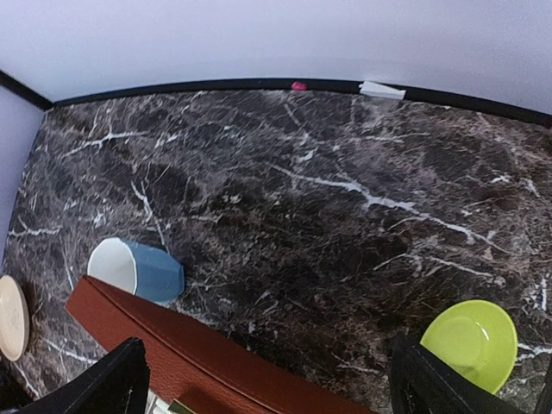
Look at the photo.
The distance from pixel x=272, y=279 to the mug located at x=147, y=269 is 14.6 cm.
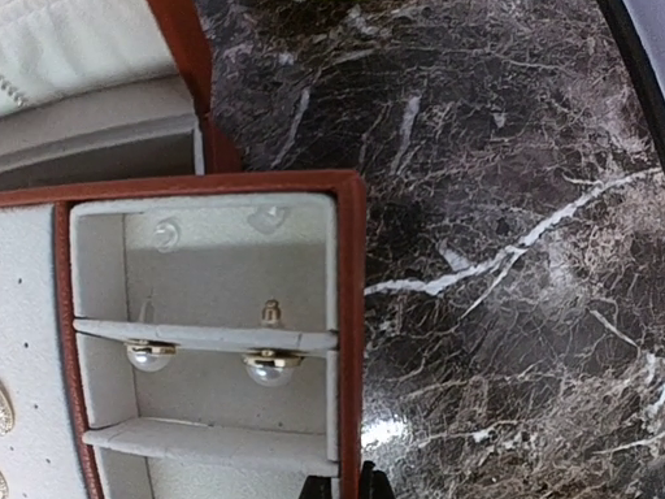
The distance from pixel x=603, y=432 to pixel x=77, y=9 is 31.4 cm.
